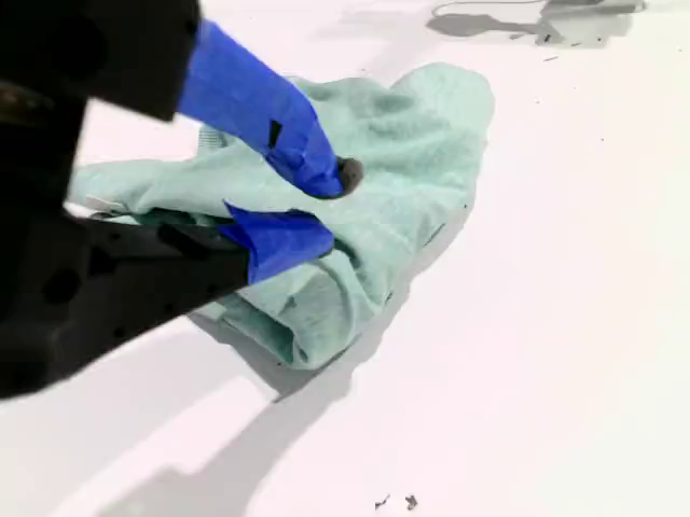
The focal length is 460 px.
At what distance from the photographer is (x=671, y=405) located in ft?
0.451

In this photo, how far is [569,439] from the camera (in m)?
0.130

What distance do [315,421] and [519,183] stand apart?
168 mm

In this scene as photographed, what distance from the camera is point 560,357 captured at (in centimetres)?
15.3

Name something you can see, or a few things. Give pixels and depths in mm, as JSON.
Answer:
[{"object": "smooth tabletop", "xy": [561, 322], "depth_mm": 165}]

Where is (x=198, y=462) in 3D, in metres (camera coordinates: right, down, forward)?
(-0.047, 0.065, 0.130)

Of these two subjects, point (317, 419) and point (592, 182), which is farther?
point (592, 182)

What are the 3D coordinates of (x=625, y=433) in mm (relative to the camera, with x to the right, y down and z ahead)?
(71, 56, 131)

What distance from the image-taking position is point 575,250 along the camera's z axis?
19.8cm

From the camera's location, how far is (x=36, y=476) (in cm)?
12.9

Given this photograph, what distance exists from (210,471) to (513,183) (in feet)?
0.637

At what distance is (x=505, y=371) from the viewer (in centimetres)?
14.9

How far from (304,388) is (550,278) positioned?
0.346 ft

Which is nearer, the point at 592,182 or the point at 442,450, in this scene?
the point at 442,450

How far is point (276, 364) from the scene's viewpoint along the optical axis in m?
0.155

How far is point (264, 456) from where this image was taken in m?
0.131

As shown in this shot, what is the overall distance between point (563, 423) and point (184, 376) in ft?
0.383
